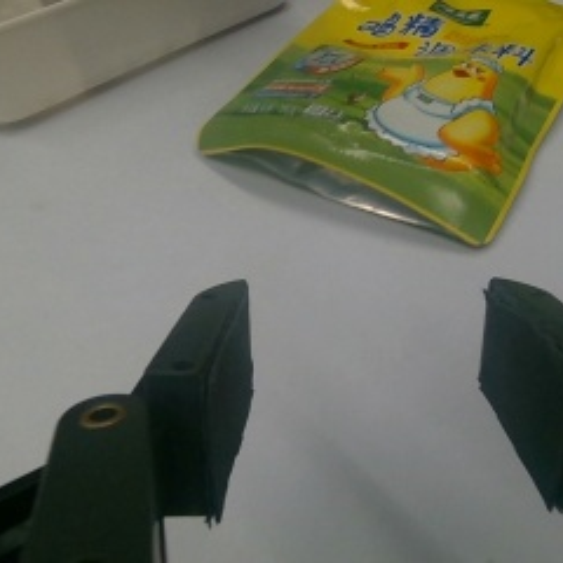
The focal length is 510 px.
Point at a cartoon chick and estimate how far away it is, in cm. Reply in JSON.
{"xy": [432, 116], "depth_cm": 21.3}
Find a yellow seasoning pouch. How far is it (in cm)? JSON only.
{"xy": [395, 113], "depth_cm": 21.4}
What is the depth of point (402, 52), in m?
0.264
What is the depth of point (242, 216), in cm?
21.8
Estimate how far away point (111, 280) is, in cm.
20.3
